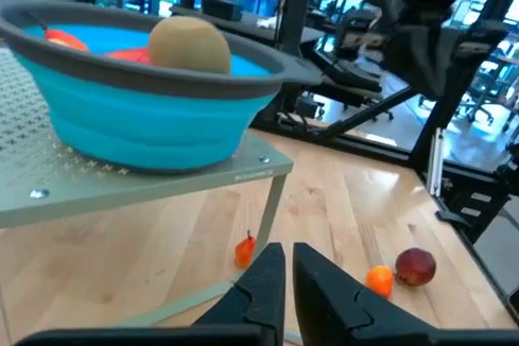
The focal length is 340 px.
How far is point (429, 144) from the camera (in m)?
0.756
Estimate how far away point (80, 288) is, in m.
0.325
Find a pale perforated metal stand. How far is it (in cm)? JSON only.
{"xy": [35, 182], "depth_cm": 20.4}
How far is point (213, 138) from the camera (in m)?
0.224
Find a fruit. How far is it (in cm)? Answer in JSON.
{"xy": [415, 261], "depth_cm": 42.1}
